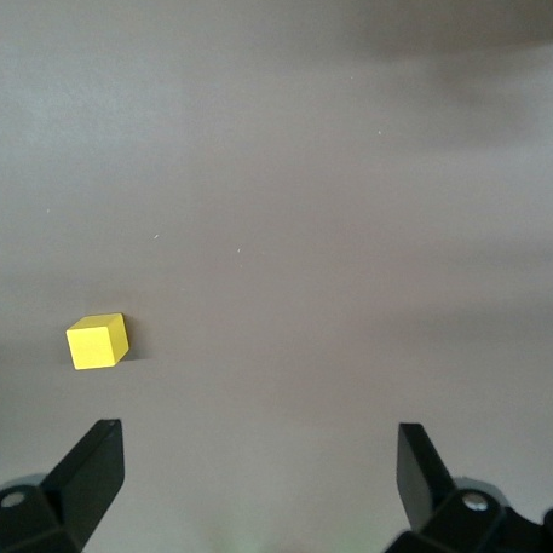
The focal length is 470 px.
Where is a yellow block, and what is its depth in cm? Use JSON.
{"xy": [97, 340], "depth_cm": 53.3}
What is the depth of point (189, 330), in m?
0.58
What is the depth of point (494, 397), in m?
0.59
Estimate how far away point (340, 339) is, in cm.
58.0
